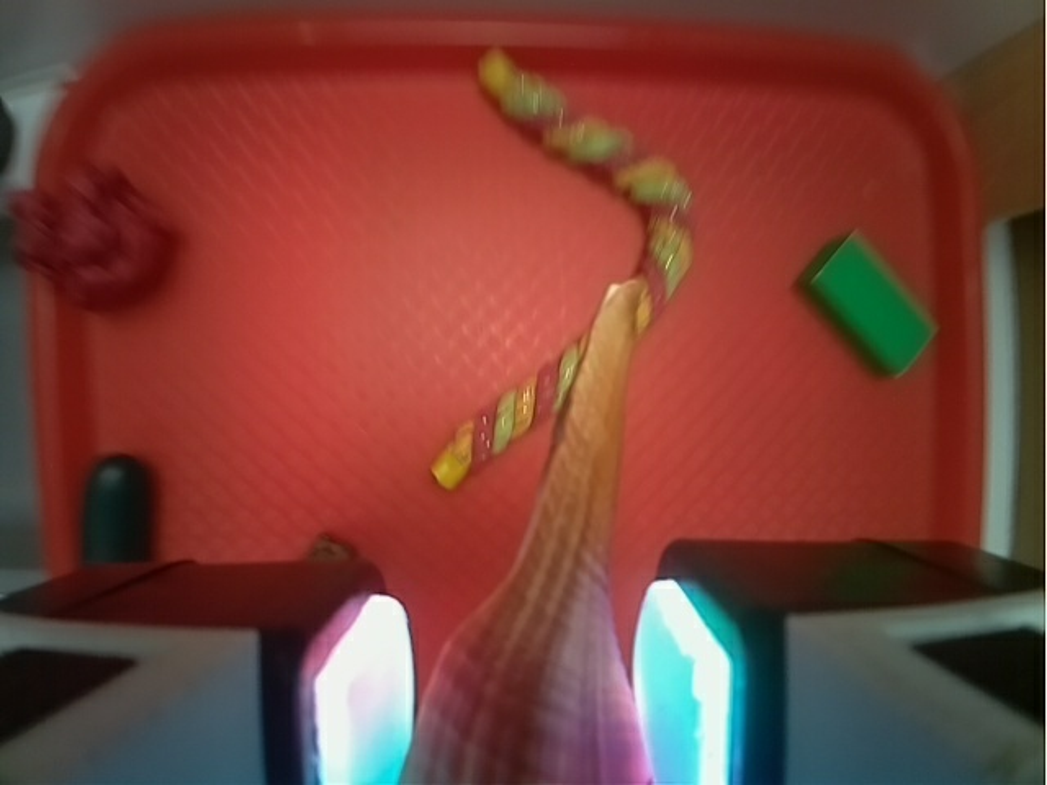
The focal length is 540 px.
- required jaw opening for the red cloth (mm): 49
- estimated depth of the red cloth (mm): 183
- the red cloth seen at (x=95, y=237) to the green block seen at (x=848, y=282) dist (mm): 302
